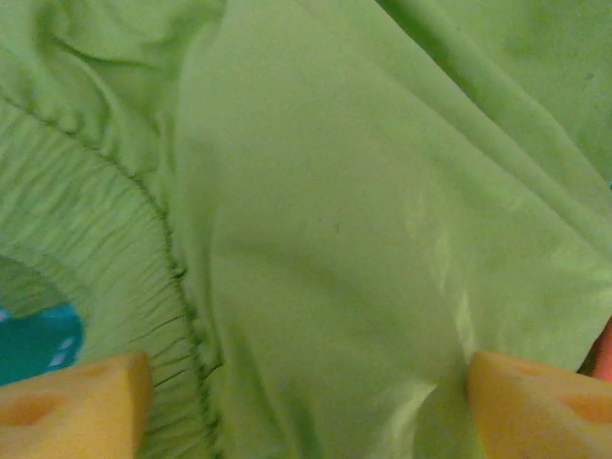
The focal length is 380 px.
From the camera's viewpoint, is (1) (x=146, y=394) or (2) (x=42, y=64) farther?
(2) (x=42, y=64)

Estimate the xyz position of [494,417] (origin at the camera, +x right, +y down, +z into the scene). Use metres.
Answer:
(0.041, 0.041, 0.082)

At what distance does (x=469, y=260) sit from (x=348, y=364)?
4.0 cm

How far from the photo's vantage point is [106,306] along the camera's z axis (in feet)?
0.398

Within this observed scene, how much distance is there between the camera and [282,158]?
0.105 metres

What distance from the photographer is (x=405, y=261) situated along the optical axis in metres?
0.102

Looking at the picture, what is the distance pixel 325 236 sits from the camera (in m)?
0.101

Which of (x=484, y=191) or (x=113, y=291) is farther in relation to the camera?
(x=113, y=291)

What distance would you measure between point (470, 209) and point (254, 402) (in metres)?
0.075

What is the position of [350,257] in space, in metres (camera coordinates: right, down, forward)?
(0.012, 0.007, 0.101)

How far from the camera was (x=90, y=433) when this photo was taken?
2.74 inches

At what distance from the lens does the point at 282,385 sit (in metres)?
0.098

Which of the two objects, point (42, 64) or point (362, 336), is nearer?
point (362, 336)

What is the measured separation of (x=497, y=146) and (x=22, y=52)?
0.487 ft

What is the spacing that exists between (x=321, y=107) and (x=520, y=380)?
3.19 inches

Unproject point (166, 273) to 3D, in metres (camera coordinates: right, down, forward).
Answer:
(-0.044, 0.014, 0.118)

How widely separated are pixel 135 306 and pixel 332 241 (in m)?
0.064

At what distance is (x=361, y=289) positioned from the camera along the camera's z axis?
100 mm

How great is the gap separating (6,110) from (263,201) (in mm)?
90

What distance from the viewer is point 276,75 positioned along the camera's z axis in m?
0.108

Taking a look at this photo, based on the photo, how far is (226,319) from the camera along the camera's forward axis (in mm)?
103
